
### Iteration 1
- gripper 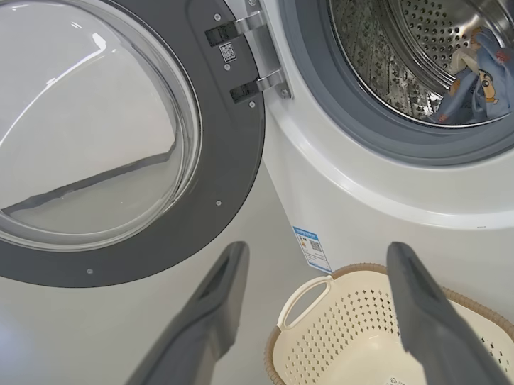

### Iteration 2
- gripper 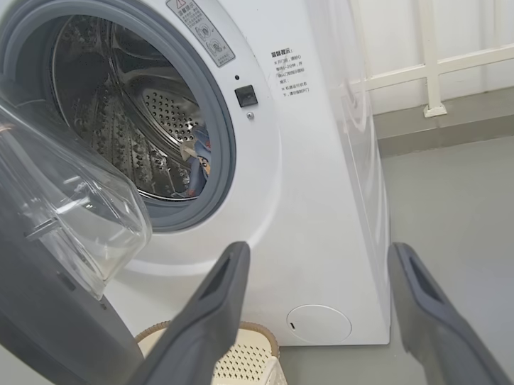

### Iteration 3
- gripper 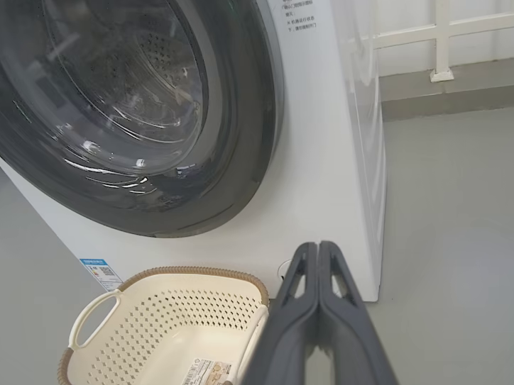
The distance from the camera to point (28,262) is 103.3 cm.
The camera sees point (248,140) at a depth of 37.2 cm.
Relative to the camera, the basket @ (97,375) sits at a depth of 53.7 cm.
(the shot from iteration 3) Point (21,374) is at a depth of 69.3 cm.
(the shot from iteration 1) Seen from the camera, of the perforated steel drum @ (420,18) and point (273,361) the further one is the perforated steel drum @ (420,18).
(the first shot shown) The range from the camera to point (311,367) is 50.1 cm.
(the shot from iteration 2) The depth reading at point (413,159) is 103.3 cm.
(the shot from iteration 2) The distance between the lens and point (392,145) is 105.2 cm.
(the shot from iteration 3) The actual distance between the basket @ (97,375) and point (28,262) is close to 63.5 cm.
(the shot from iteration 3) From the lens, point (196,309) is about 62.6 cm away.
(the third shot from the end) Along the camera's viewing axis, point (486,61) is 37.8 cm out.
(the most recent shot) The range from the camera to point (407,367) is 45.9 cm.
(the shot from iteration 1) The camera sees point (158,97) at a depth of 40.8 cm.
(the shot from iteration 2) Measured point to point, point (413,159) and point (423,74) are 26.2 cm apart.
